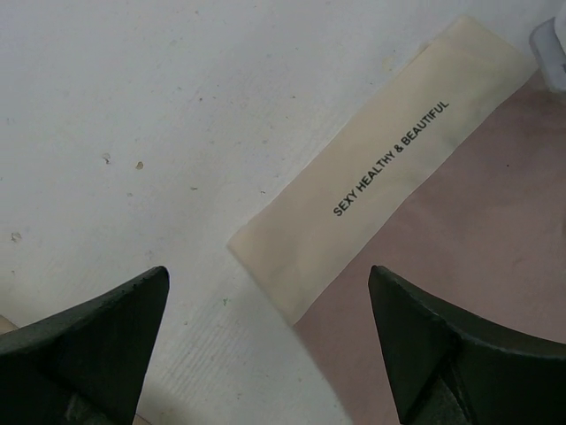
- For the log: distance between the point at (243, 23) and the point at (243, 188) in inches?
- 5.5 in
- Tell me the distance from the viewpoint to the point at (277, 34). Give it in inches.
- 11.1 in
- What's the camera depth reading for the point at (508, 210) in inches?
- 10.3 in
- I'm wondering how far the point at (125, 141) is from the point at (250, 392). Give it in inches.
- 8.4 in
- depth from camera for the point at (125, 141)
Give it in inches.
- 10.7 in
